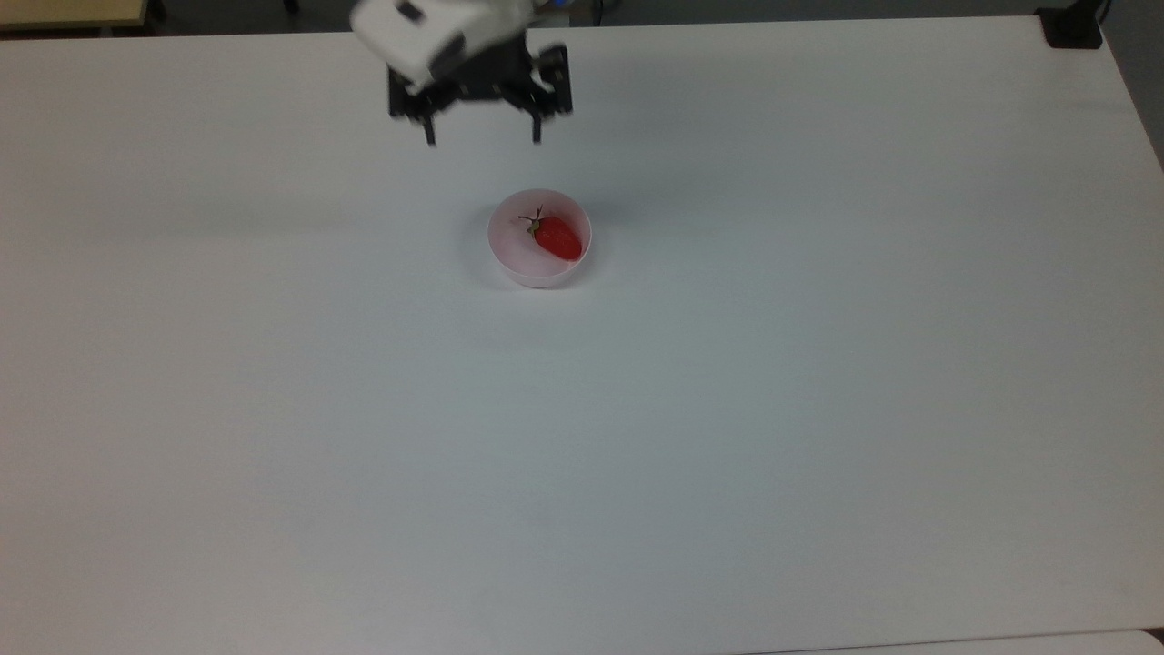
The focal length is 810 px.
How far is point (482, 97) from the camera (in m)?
0.656
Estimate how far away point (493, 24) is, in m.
0.533
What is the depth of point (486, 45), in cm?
56.4
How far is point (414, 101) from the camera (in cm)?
66.9
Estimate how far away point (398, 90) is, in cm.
63.8
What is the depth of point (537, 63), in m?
0.633
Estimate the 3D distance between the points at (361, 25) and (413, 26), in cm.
3.6
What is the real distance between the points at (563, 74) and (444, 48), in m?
0.138
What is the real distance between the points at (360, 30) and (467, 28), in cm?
6.9
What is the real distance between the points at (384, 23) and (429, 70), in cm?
3.9
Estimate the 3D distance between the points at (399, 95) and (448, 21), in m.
0.145
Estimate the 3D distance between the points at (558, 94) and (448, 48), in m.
0.150
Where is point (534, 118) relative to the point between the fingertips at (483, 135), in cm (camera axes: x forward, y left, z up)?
-3.2, -4.7, 0.6
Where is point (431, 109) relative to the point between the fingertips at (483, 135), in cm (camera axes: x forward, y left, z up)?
-5.9, 3.5, 0.7
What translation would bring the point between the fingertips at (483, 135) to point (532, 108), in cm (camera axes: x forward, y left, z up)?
-5.0, -4.7, 1.0
